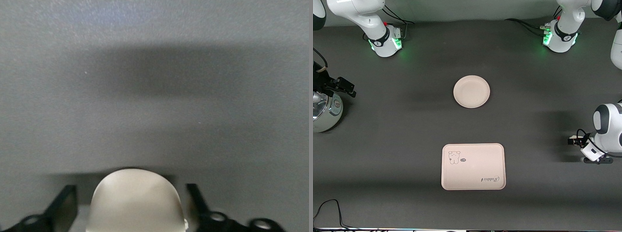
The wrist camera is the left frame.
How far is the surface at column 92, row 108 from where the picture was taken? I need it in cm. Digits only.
13.8
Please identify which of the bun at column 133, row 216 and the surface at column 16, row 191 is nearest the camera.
bun at column 133, row 216
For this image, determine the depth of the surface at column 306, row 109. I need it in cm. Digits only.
14.4
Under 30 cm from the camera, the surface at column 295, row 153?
Yes
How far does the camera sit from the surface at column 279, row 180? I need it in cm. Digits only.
16.1
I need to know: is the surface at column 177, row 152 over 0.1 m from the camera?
Yes
